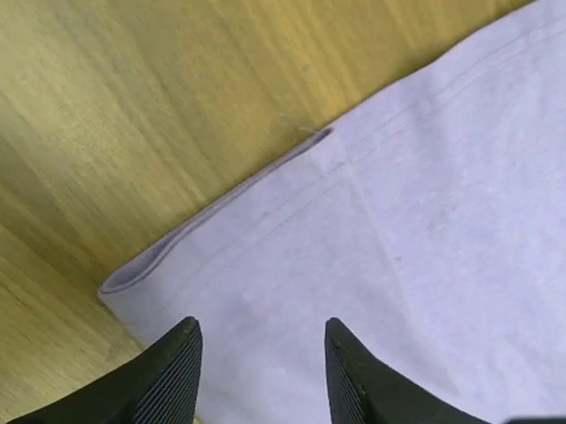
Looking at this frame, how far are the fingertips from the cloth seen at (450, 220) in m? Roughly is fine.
0.14 meters.
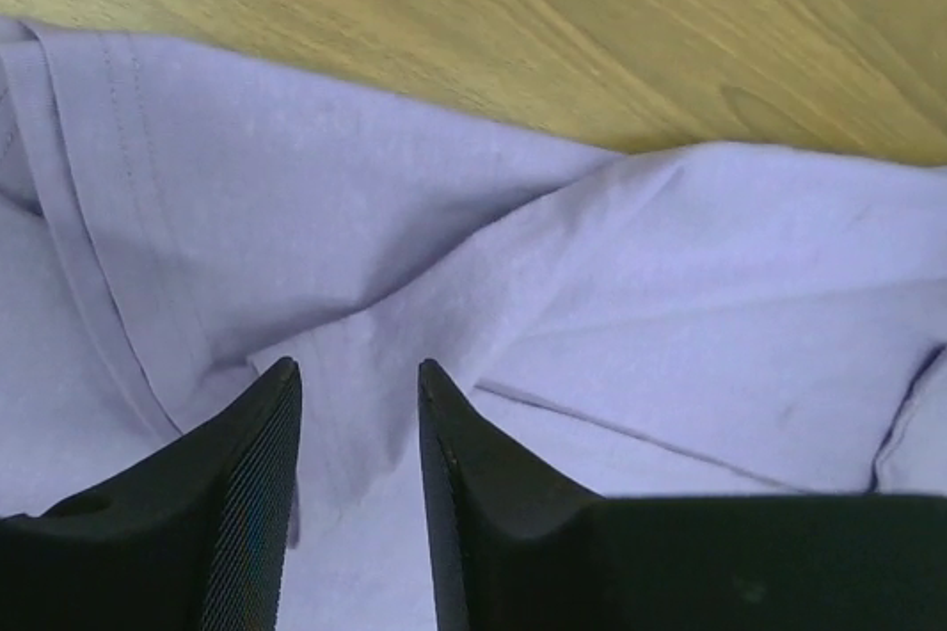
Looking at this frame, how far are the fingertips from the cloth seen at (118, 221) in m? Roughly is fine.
0.09 meters.
